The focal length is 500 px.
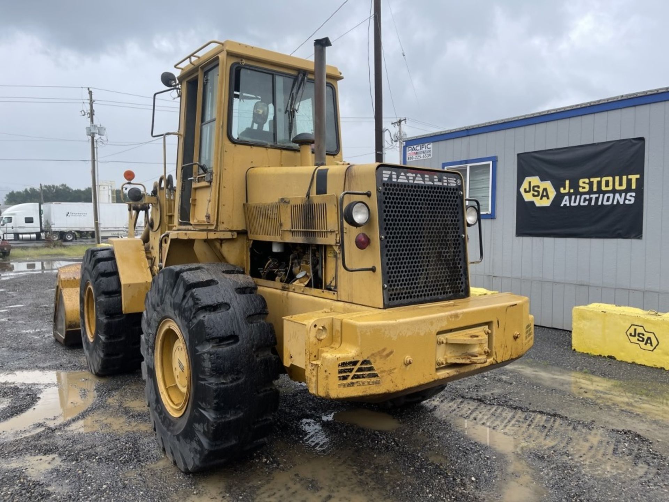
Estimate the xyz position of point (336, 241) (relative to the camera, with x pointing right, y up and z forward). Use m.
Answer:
(0.02, 0.07, 3.49)

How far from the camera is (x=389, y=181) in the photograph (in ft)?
11.2

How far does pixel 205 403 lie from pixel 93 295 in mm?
3322

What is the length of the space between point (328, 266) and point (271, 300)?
0.64 meters

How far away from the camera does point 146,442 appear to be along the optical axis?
4129 mm

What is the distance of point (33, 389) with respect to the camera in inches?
215

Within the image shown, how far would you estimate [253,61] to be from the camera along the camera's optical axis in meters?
4.48

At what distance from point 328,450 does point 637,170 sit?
6.11m

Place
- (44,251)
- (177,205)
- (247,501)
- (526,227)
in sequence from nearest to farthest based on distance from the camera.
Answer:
(247,501) → (177,205) → (526,227) → (44,251)

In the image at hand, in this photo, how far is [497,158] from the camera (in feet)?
29.7

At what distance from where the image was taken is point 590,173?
774cm

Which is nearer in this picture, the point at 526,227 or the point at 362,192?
the point at 362,192

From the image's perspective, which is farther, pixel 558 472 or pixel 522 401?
pixel 522 401

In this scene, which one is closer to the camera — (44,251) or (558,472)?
(558,472)

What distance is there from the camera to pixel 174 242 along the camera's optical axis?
14.9ft

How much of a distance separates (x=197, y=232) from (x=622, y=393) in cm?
471

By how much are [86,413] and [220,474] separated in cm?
192

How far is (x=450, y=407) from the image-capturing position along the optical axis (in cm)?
498

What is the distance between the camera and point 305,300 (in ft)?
12.0

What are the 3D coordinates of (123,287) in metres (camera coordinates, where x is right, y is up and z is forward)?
(-2.23, -0.38, 5.33)

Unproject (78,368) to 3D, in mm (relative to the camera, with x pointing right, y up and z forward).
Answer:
(-3182, -1464, 6270)

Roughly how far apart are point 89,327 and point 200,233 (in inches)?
121

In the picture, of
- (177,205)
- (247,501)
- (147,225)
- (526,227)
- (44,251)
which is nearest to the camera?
(247,501)
